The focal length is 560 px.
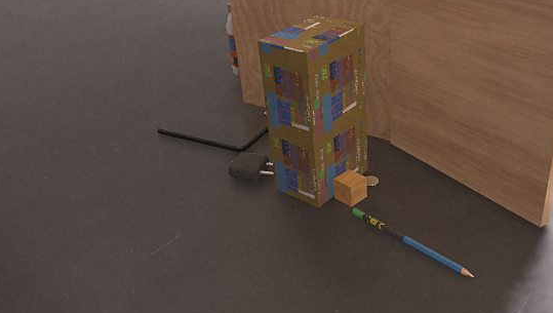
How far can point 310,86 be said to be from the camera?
0.537 meters

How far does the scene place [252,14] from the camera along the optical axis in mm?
769

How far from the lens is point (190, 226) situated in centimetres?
60.6

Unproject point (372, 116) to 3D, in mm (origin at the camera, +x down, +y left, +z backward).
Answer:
(-52, -125, -718)

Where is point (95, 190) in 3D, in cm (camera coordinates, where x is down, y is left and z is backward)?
(4.2, 22.2, -68.9)

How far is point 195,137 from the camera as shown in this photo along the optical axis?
76.5cm

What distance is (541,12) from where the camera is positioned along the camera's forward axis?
458mm

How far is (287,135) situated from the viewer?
1.939 feet

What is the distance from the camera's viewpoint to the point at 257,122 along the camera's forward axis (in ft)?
2.569

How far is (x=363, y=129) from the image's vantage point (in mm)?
631

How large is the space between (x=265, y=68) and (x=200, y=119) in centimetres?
26.4

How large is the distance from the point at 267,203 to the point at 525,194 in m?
0.270
